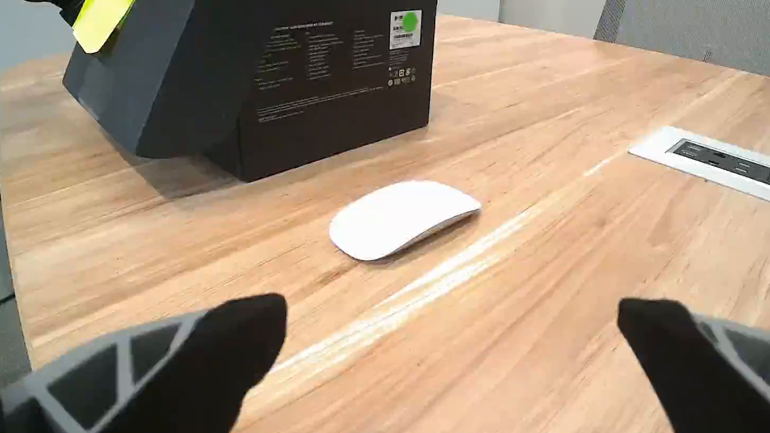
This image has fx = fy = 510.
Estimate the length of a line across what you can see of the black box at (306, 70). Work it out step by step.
True size ≈ 28.7 cm
Opposite edges: (107, 42), (430, 89)
Apparent size = √((430 − 107)² + (89 − 42)²) = 326 px
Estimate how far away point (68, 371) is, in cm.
6.7
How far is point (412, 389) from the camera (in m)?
0.229
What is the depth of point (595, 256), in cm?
33.8
